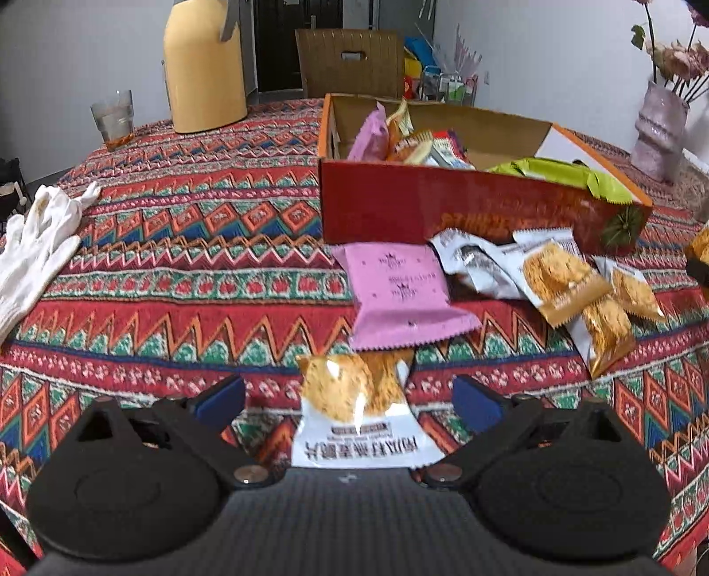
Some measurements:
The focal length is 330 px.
(1) I need the depth offset of the surface at (438,24) relative to the surface at (451,332), please. Use a full sentence.
Solution: The surface at (438,24) is farther from the camera than the surface at (451,332) by 186.5 centimetres.
(2) The surface at (216,174) — depth? Use a full sentence.
Solution: Looking through the camera, the surface at (216,174) is about 34.0 centimetres away.
(3) Determine the distance from the surface at (396,422) to the surface at (216,174). Use a full sentence.
Solution: The straight-line distance between the surface at (396,422) and the surface at (216,174) is 33.2 centimetres.
(4) checking depth order, the surface at (513,272) or the surface at (540,225) nearer the camera? Use a full sentence.
Solution: Of the surface at (513,272) and the surface at (540,225), nearest the camera position is the surface at (513,272).
(5) Tell me if the surface at (396,422) is farther away than the surface at (271,289).
Solution: no
